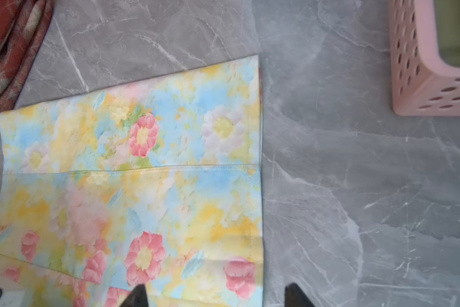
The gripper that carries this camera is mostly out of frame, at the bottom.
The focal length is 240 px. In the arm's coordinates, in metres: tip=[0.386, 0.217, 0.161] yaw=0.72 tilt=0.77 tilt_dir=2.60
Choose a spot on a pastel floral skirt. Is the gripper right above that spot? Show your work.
Pastel floral skirt: at (131, 196)
Where the gripper would land: (255, 256)
Gap right in the image ~ -0.144 m
Gap up in the image ~ 0.060 m
Image right, in the arm's axes = (cos(yaw), sin(yaw)) = (cos(0.72), sin(0.72)) = (0.752, 0.659)
Image up, in the arm's axes = (-sin(yaw), cos(yaw)) = (-0.659, 0.752)
Move = gap right * image right + gap up * image up = -0.144 * (0.752, 0.659) + 0.060 * (-0.659, 0.752) = (-0.148, -0.050) m
New position = tip + move = (0.386, 0.217) + (-0.148, -0.050) = (0.238, 0.167) m
Distance to move = sqrt((-0.148)**2 + (-0.050)**2) = 0.156 m
Lined up (within 0.02 m)? 0.156 >= 0.02, so no
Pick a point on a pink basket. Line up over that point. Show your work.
Pink basket: at (435, 89)
Where the gripper would land: (255, 256)
Gap right in the image ~ 0.140 m
Gap up in the image ~ 0.114 m
Image right, in the arm's axes = (cos(yaw), sin(yaw)) = (cos(0.72), sin(0.72)) = (0.752, 0.659)
Image up, in the arm's axes = (-sin(yaw), cos(yaw)) = (-0.659, 0.752)
Move = gap right * image right + gap up * image up = 0.140 * (0.752, 0.659) + 0.114 * (-0.659, 0.752) = (0.030, 0.178) m
New position = tip + move = (0.386, 0.217) + (0.030, 0.178) = (0.416, 0.395) m
Distance to move = sqrt(0.030**2 + 0.178**2) = 0.181 m
Lined up to begin with (within 0.02 m)? 0.181 >= 0.02, so no
